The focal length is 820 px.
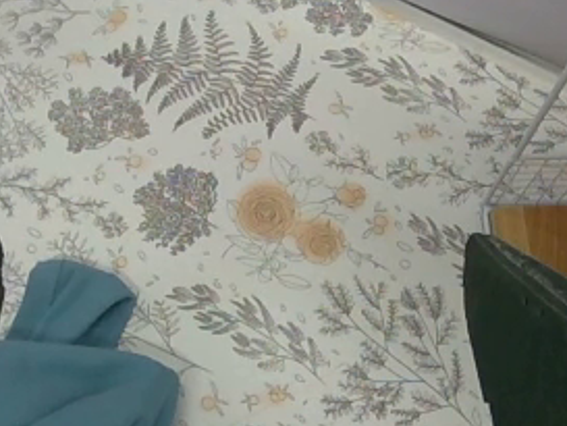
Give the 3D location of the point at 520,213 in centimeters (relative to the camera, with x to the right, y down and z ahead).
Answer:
(14.5, -0.1, 51.1)

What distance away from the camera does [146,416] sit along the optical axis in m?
0.450

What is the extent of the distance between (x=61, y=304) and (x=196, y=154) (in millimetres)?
134

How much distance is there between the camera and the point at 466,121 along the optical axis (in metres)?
0.554

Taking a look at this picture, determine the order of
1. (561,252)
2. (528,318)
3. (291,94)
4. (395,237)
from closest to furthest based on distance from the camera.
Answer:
1. (528,318)
2. (561,252)
3. (395,237)
4. (291,94)

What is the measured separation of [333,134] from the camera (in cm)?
55.5

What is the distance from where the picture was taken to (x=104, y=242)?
536 millimetres

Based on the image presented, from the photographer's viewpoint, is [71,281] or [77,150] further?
[77,150]

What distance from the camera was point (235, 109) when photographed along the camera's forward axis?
565 millimetres

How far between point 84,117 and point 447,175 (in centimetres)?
25.2

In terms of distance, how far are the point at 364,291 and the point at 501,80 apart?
0.578ft

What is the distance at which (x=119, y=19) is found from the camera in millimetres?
592

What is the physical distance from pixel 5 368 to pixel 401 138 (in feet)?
0.950

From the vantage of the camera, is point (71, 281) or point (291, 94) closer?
point (71, 281)

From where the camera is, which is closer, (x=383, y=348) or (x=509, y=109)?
(x=383, y=348)

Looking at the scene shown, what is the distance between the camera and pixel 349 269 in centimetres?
52.3

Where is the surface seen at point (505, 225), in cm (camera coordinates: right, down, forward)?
(13.2, 0.7, 49.6)

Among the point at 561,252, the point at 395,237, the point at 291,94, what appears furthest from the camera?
the point at 291,94

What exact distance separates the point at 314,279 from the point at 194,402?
0.105 m

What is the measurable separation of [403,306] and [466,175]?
0.097 metres

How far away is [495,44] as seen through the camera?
56.6cm

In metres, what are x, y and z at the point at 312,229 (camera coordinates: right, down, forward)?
(0.018, 0.010, 0.533)

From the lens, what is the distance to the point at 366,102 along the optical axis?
562 millimetres
